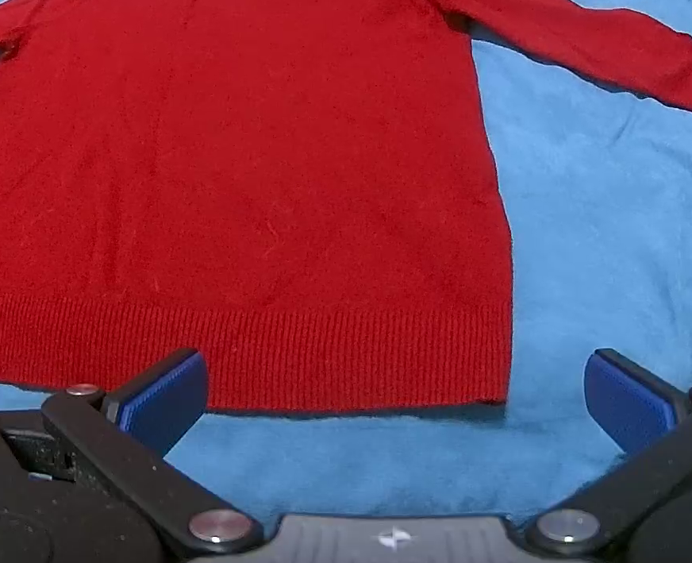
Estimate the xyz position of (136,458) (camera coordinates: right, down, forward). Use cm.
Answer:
(-2.9, 2.4, 7.6)

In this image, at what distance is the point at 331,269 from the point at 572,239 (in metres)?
0.15

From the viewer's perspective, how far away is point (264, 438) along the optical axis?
0.29 m

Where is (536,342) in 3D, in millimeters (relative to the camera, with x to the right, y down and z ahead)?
(103, 34, 312)

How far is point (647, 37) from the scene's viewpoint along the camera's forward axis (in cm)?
48.3

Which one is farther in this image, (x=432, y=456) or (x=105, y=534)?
(x=432, y=456)

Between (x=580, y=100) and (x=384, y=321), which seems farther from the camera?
(x=580, y=100)

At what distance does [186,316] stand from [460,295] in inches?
6.11

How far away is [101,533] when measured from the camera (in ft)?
0.19

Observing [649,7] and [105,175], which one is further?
[649,7]

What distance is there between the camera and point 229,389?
304 mm

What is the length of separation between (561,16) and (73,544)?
0.58 m

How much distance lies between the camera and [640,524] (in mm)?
60

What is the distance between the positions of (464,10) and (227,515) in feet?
1.74

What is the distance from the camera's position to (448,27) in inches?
19.70

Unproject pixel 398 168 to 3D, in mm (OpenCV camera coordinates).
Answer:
(35, -75, 394)

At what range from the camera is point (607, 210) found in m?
0.37

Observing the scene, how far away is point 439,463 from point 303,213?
0.18m

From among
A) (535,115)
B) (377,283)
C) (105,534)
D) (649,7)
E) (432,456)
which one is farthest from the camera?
(649,7)

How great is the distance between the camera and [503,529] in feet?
0.20

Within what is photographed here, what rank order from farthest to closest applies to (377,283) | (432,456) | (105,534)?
(377,283), (432,456), (105,534)

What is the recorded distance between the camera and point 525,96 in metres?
0.44

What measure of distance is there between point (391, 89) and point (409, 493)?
0.998 ft
